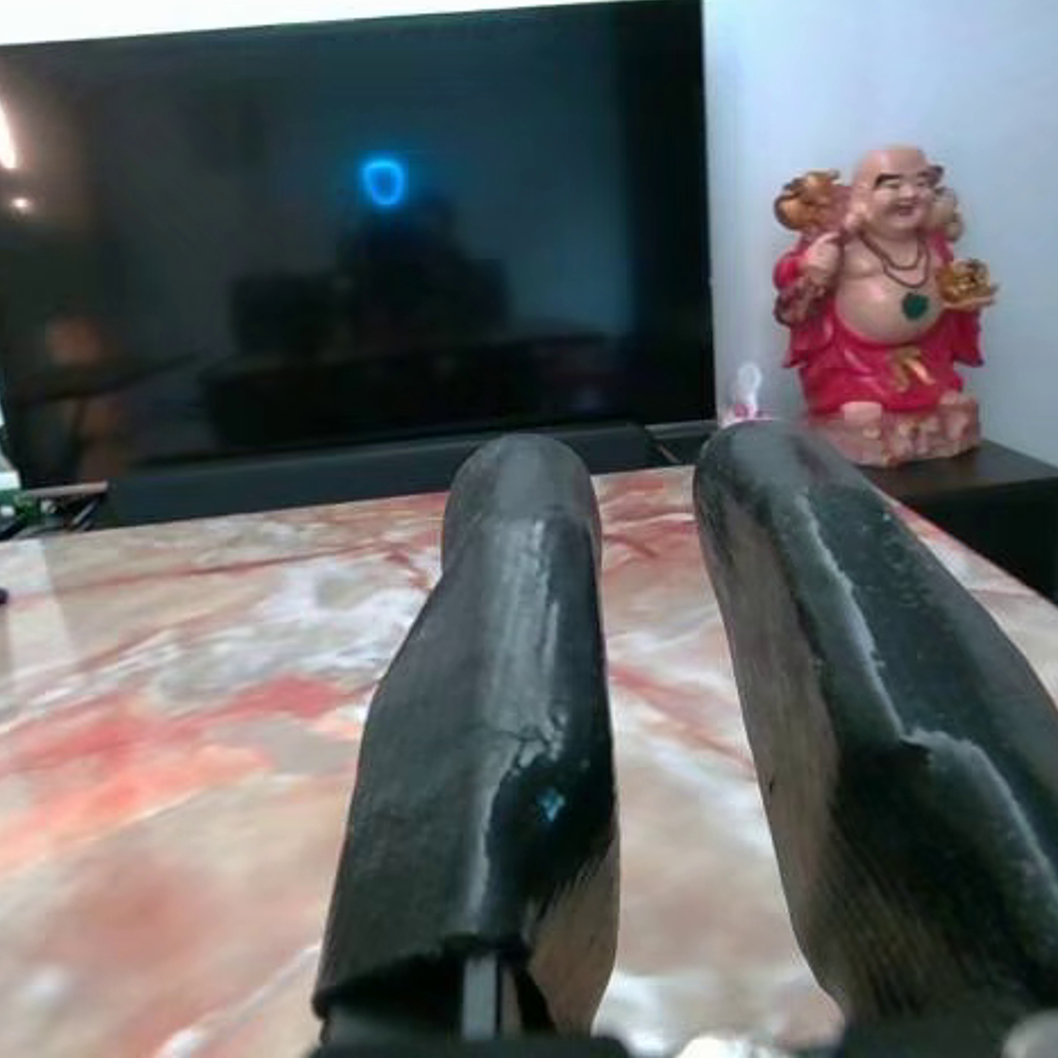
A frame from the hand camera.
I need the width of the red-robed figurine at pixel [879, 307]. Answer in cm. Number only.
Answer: 30.5
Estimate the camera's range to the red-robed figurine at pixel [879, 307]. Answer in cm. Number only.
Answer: 128.3
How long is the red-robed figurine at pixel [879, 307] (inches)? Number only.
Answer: 16.9
